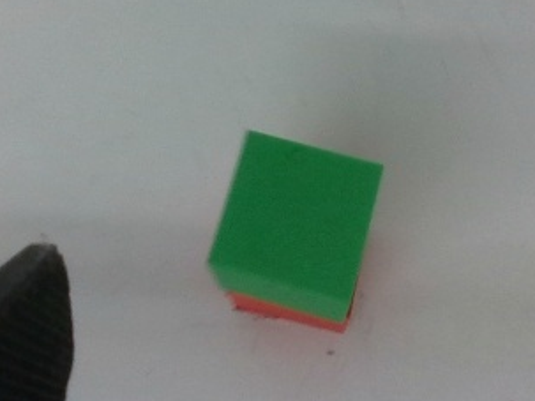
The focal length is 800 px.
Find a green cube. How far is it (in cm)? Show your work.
Position in the image: (297, 221)
Endpoints: (221, 214), (364, 248)
Size in the image = √((364 - 221)² + (248 - 214)²) = 147 px
True size ≈ 5.1 cm
Distance from the camera = focal length · true size / size in the image = 800 · 5.1 / 147 = 27.8 cm
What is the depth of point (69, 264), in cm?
37.1
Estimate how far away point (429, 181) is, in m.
0.38
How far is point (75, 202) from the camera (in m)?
0.38
